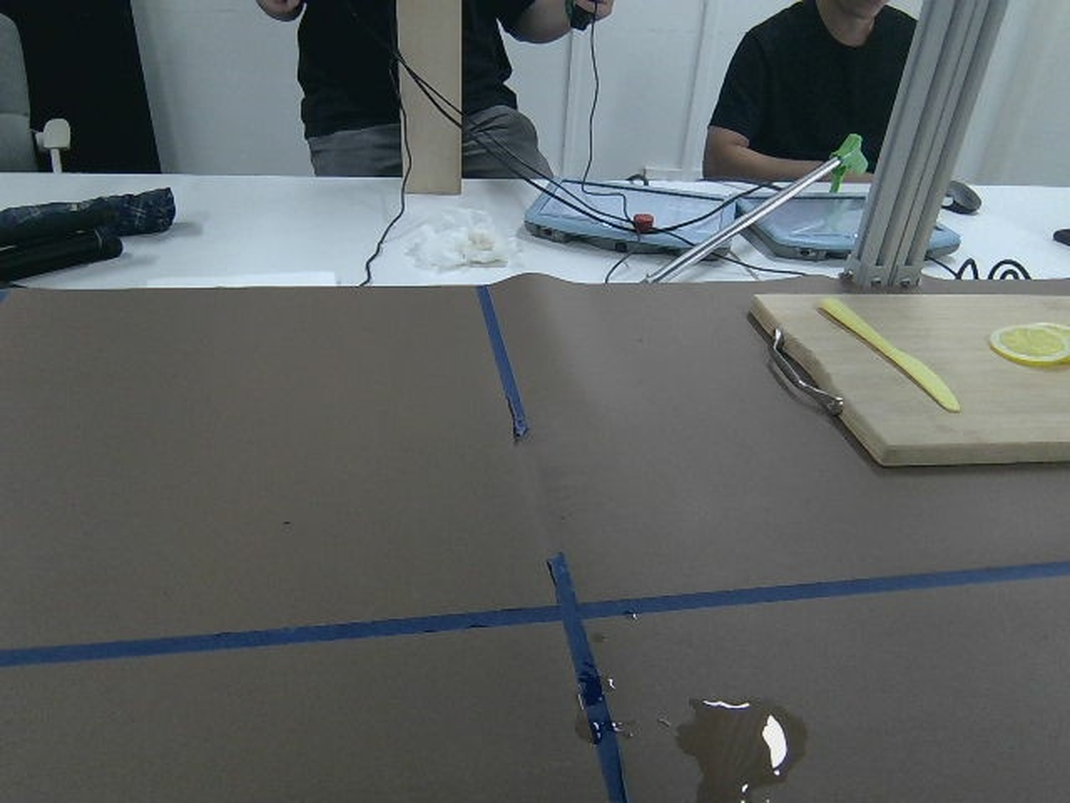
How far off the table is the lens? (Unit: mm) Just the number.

295

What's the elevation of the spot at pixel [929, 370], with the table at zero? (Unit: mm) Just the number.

20

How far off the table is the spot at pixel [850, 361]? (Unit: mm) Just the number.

17

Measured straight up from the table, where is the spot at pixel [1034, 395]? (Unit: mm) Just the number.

16

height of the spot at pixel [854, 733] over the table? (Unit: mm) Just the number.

0

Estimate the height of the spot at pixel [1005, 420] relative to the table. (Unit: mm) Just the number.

17

